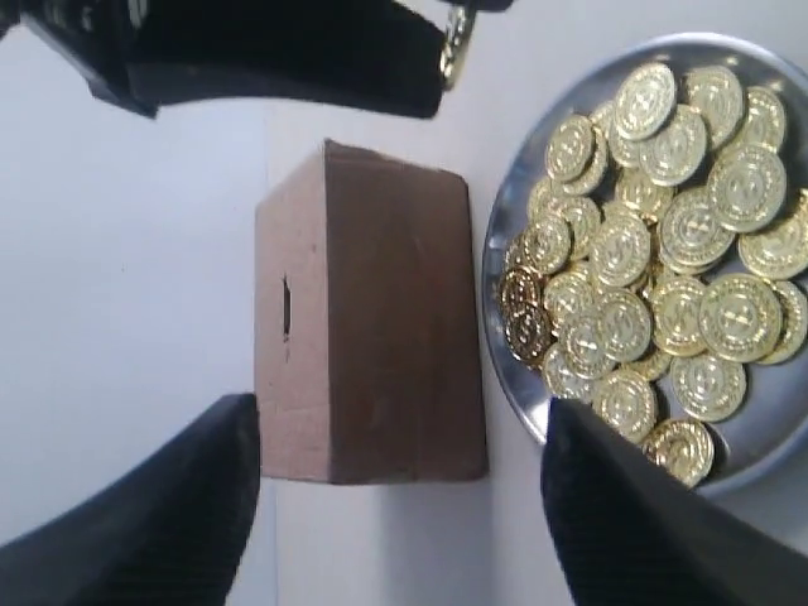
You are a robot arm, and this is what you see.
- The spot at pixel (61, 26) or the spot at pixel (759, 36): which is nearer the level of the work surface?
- The spot at pixel (759, 36)
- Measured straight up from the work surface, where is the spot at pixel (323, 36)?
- ~0.196 m
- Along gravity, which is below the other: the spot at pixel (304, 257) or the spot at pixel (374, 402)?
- The spot at pixel (374, 402)
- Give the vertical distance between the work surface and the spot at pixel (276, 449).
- ~0.107 m
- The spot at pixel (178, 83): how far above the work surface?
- ~0.223 m
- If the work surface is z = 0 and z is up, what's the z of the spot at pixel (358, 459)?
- ~0.089 m
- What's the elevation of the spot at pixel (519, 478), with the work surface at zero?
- ~0.000 m
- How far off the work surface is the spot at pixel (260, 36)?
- ~0.209 m
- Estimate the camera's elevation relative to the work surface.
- ~0.247 m
